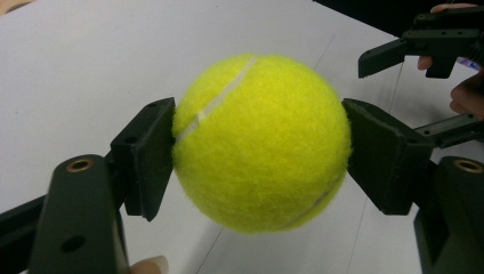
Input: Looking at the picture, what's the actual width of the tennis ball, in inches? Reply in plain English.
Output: That'd be about 2.6 in.
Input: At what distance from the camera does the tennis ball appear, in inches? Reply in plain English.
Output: That's 3.1 in.
